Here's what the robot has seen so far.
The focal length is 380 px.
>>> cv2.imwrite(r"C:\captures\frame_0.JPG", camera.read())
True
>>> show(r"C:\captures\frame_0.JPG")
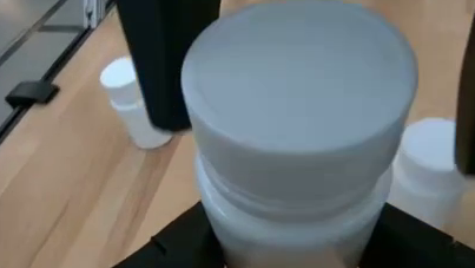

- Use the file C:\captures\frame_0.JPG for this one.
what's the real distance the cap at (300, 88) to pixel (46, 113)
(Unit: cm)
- approximately 39.5 centimeters
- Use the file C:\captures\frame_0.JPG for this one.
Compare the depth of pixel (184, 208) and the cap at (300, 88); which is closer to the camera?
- the cap at (300, 88)
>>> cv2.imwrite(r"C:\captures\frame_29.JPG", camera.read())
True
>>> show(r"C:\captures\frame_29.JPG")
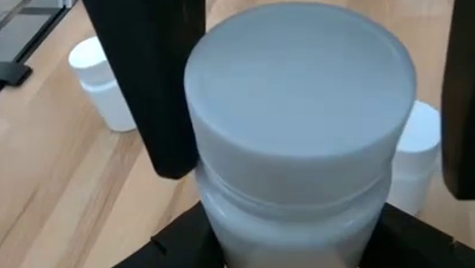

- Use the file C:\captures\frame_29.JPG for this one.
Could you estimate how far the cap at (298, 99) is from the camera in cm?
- approximately 5.5 centimeters
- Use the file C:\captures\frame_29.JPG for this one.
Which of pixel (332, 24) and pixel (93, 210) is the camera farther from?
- pixel (93, 210)
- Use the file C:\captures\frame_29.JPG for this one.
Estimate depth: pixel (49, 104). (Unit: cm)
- approximately 36.5 centimeters
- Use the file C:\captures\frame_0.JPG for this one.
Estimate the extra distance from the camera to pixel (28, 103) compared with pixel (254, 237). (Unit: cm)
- approximately 34.5 centimeters
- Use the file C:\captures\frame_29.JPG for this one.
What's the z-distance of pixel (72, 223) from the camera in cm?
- approximately 27.4 centimeters
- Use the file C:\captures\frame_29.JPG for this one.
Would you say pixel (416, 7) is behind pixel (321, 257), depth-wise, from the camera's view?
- yes
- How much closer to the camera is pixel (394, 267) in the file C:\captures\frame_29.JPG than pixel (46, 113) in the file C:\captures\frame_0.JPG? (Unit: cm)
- 31.8 centimeters
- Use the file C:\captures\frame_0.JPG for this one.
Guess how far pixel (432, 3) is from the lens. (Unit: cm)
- approximately 38.2 centimeters
